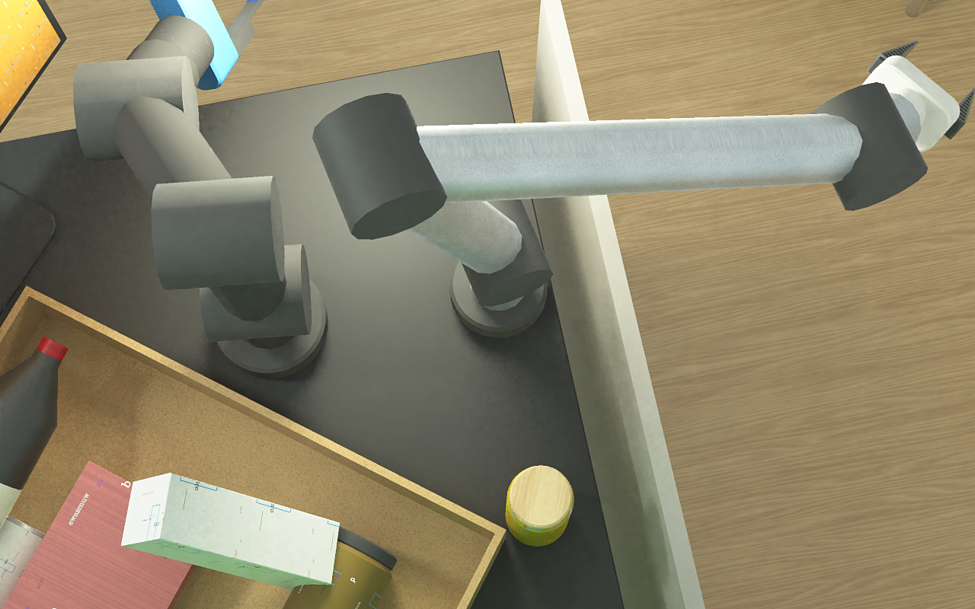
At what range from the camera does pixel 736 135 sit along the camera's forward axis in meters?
1.415

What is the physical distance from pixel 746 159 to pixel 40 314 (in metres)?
0.850

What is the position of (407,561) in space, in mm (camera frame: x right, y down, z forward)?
(-89, 285, 1731)

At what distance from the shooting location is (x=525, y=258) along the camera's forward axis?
1.626 meters

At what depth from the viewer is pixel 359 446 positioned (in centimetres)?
177.0

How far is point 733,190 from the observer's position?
2.837 metres

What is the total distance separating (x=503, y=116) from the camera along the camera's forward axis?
1882 mm

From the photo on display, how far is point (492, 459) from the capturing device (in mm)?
1766

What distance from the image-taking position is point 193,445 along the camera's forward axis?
1767 mm

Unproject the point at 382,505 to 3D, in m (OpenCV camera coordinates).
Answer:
(-0.118, 0.225, 1.749)

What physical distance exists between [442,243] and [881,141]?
0.422 meters

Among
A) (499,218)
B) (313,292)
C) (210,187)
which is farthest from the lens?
(313,292)

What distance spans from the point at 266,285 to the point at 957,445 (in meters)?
1.578

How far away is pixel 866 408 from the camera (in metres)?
2.726

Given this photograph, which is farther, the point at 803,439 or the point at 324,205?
the point at 803,439

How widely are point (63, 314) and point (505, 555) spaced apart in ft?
1.841

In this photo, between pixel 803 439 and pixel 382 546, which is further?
pixel 803 439
